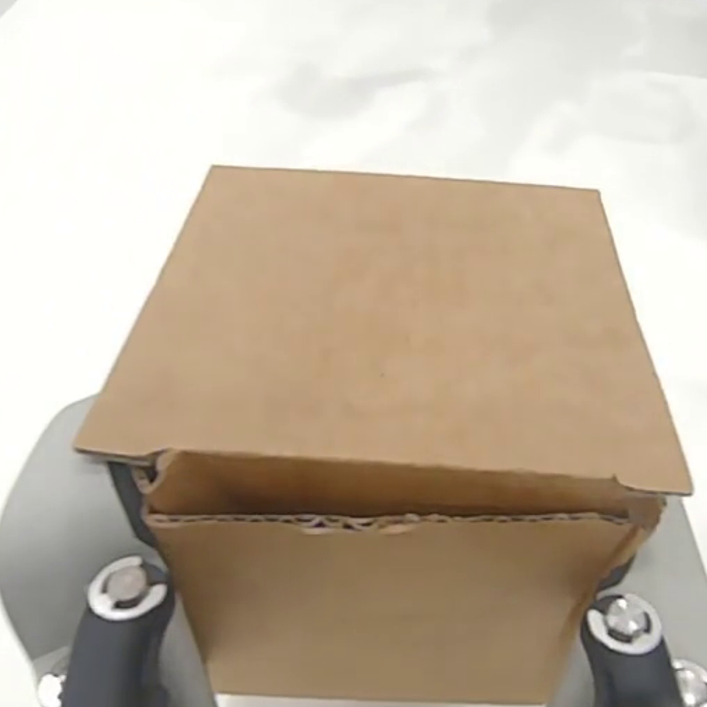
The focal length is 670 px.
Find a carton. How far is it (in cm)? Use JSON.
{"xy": [404, 338], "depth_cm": 10.5}
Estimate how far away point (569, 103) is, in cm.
37.1
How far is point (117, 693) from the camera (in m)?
0.076
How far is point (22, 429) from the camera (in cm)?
25.3
